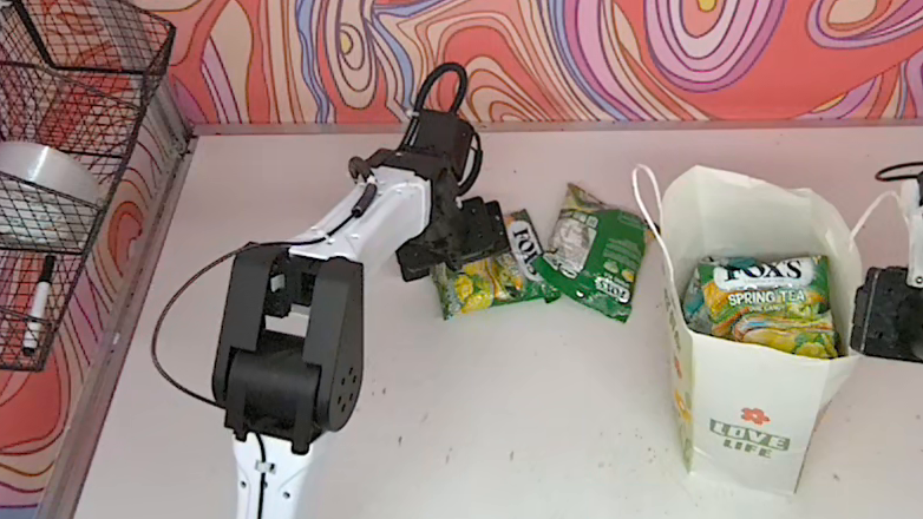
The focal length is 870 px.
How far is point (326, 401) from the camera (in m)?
0.60
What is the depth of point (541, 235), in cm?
111.2
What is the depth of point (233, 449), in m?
0.63
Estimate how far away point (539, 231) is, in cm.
111.4
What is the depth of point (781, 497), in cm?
89.4
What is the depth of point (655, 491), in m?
0.90
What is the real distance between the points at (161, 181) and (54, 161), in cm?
50.0
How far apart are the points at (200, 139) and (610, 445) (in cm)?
74.3
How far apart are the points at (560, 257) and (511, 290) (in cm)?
7.1
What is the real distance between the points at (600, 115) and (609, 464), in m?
0.55
